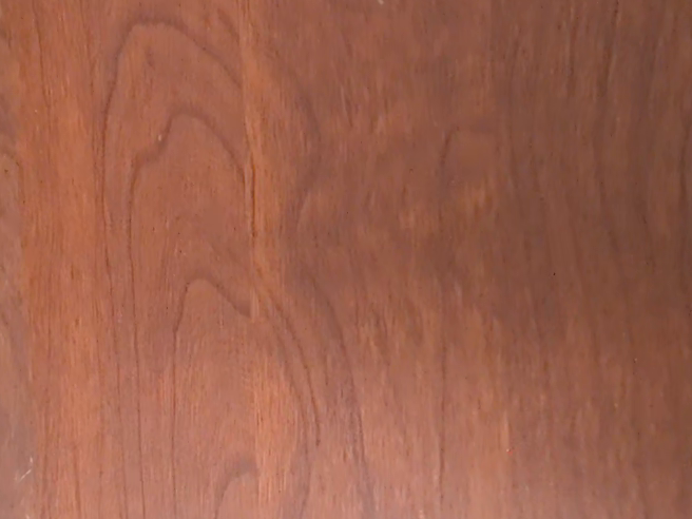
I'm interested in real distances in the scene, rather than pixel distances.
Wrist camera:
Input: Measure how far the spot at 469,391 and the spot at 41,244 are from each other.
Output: 145 millimeters.
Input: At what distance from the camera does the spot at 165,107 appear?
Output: 213 millimeters.
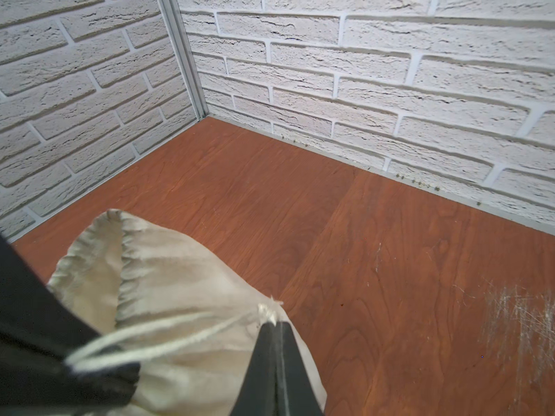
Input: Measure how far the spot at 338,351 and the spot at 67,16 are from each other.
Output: 756 millimeters.
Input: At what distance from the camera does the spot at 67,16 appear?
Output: 469 millimeters.
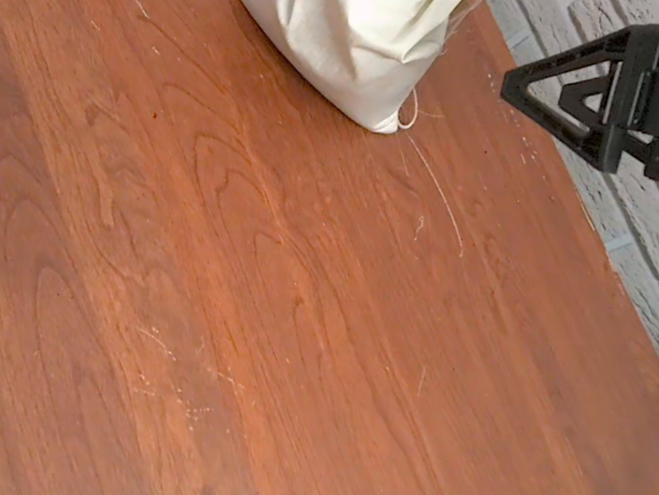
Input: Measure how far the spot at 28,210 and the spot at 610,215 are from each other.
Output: 673 millimeters.
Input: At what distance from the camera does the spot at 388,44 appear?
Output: 417 millimeters.
